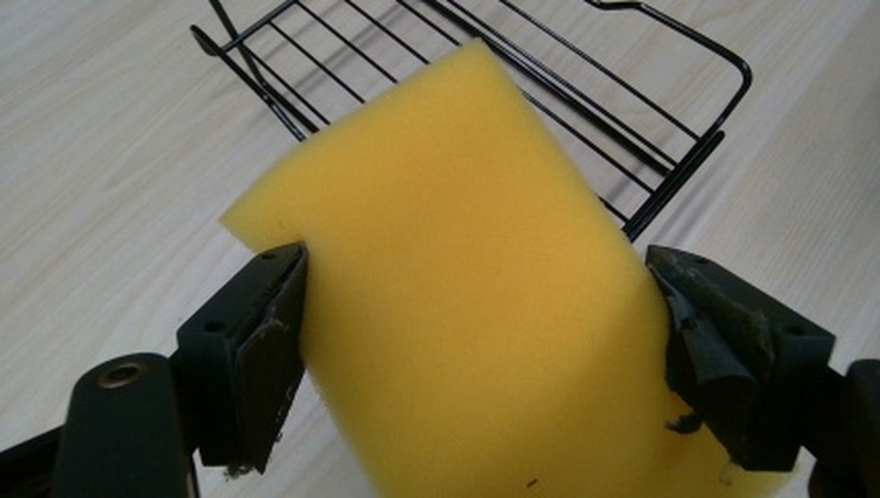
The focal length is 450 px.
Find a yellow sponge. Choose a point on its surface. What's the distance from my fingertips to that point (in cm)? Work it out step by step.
Where the fingertips would meet: at (478, 279), depth ≈ 11.4 cm
Yellow sponge: at (486, 322), depth ≈ 9.3 cm
Forward = object depth - fingertip depth = 9.3 - 11.4 = -2.1 cm
Right of the fingertips ≈ 0.0 cm
Down from the fingertips ≈ 0.8 cm
Total distance = √(forward² + right² + down²) = √((-2.1)² + 0.0² + 0.8²) = 2.2 cm
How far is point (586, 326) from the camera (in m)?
0.092
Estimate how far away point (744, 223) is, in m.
0.214
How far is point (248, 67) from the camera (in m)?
0.251
